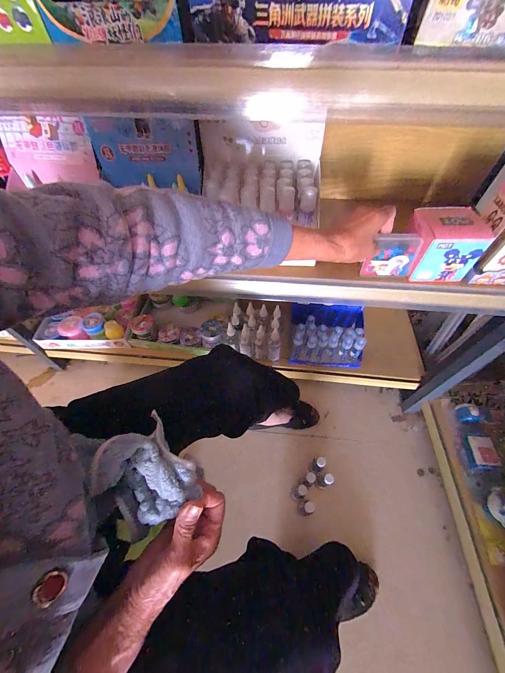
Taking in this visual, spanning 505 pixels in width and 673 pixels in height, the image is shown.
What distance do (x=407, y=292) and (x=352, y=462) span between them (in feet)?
1.765

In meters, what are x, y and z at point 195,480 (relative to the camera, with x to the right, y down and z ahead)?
(-0.066, 0.168, 0.307)

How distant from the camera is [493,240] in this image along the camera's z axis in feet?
1.341

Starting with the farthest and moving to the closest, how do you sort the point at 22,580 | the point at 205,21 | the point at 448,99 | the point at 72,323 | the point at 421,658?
the point at 72,323 → the point at 421,658 → the point at 205,21 → the point at 448,99 → the point at 22,580

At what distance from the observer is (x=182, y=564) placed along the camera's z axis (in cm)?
25.6

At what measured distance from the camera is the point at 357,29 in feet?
0.930

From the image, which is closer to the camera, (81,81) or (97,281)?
(97,281)

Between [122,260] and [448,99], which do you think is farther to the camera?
[448,99]

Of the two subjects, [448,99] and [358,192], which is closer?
[448,99]

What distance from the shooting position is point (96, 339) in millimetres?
775

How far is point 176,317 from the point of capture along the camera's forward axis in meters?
0.888

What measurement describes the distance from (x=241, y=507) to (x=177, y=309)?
24.63 inches

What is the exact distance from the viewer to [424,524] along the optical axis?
2.196ft

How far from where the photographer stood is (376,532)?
69.0 cm

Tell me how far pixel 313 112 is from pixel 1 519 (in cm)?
60.3

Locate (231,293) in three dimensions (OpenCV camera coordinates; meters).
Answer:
(-0.042, -0.085, 0.515)

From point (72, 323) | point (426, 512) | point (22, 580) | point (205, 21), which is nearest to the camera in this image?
point (22, 580)

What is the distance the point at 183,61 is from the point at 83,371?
93.2 centimetres

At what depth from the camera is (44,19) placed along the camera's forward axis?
12.65 inches

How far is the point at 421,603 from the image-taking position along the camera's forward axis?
59.5 cm

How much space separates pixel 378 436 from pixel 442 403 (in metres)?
0.194

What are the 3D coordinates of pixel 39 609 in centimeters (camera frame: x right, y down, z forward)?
(-15.2, 19.5, 18.8)
